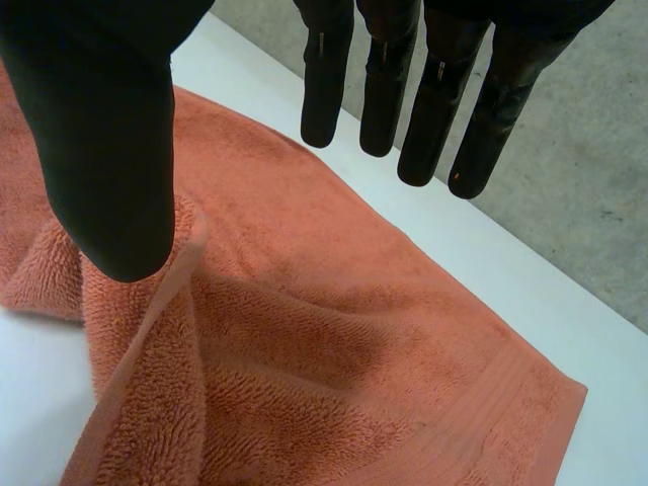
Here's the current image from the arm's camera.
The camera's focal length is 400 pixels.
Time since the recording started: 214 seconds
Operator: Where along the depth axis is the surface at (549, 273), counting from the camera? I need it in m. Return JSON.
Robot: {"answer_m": 0.585}
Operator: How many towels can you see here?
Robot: There is one towel.
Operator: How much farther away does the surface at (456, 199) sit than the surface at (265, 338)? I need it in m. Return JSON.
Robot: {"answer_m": 0.431}
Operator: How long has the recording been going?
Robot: The recording has been going for 214 seconds.
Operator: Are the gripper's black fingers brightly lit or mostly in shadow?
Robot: They look very dark, mostly in shadow.
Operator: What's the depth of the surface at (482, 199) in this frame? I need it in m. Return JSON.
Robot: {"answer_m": 0.663}
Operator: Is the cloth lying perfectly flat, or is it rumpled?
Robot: It is rumpled, with some folds and creases in it.
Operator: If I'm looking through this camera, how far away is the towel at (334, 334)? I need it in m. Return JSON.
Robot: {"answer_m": 0.236}
